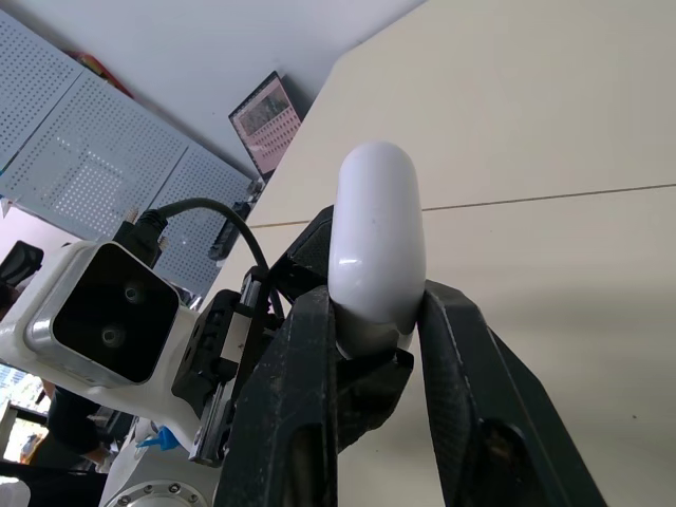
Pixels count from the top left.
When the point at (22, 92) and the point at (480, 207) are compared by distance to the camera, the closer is the point at (480, 207).
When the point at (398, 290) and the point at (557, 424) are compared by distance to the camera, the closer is the point at (557, 424).
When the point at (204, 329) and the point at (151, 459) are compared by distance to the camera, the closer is the point at (204, 329).
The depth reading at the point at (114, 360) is 13.7 centimetres.
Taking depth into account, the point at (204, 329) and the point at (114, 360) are 3.1 centimetres apart.
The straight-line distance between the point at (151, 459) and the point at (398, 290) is 16.9 centimetres.
